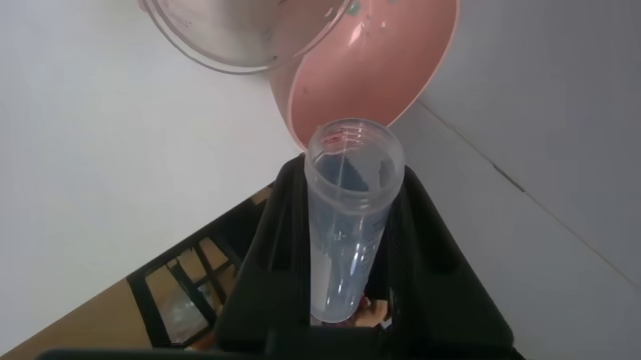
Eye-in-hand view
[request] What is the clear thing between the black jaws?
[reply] Tube
[request] Is the gap between the camera and the point at (465, 186) smaller than 80 centimeters?
[reply] Yes
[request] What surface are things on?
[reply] They are on a plain white or light grey surface.
[request] How far off is the spot at (391, 70) from whoever took this picture in cm?
[reply] 29.0 centimeters
[request] Let me check the distance from the spot at (391, 70) to the point at (75, 213). (Unit: cm)
[reply] 28.7 centimeters
[request] If you stretched a string from the point at (498, 281) straight to the point at (465, 186), how long would it be in cm?
[reply] 18.8 centimeters
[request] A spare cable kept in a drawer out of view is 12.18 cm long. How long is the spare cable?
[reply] 12.18 cm
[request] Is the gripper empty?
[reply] No, it's holding something.
